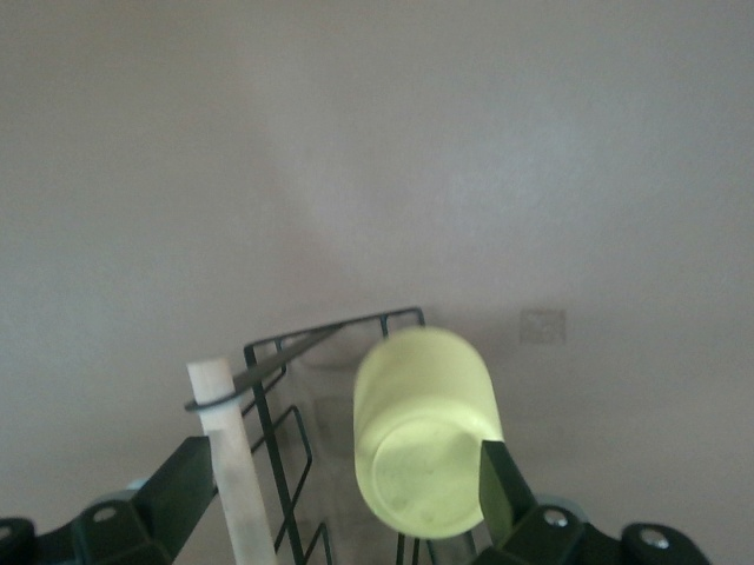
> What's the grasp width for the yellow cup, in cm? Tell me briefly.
Maybe 5.7 cm.
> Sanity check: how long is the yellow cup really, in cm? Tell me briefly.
Best guess, 9.4 cm.
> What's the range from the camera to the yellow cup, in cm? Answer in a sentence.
Its depth is about 16.2 cm.
